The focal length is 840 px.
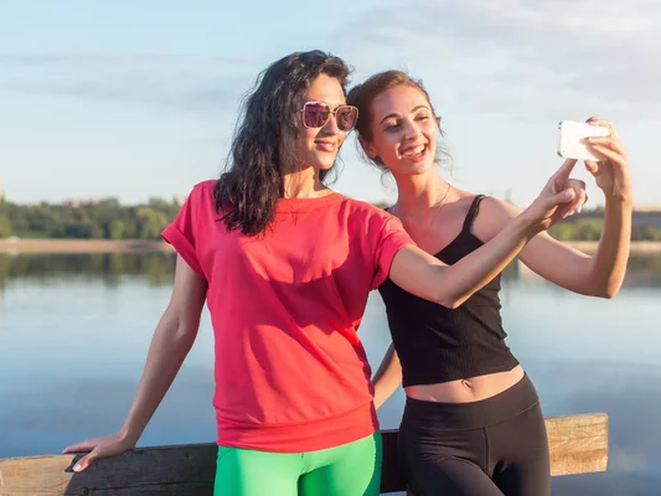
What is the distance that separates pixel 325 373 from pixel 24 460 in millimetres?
857

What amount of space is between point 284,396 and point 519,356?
16.2m

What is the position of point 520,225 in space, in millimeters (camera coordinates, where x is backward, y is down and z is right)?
(-2067, -57, 468)

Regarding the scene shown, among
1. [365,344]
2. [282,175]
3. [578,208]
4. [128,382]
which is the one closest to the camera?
[578,208]

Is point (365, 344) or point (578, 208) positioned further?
point (365, 344)

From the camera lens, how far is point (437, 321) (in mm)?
2513

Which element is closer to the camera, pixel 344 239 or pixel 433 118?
pixel 344 239

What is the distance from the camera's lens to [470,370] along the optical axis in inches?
98.3

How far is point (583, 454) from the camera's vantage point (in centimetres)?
287

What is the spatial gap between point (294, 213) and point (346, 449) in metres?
0.66

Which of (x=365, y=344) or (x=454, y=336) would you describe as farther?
(x=365, y=344)

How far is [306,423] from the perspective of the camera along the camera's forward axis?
2212mm

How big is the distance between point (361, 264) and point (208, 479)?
0.78 meters

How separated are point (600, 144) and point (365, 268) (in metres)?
0.72

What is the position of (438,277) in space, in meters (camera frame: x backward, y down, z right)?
(-2.20, 0.08, 0.28)

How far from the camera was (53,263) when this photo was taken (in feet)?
182

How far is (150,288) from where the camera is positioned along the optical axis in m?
33.3

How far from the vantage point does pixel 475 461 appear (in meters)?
2.47

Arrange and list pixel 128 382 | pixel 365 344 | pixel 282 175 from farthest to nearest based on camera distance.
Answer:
pixel 365 344 > pixel 128 382 > pixel 282 175

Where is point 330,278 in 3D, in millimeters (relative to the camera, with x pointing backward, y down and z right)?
(-2276, 82, 0)

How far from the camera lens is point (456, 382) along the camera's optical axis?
249 centimetres

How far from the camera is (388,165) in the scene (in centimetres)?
283

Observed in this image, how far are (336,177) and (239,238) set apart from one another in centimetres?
50
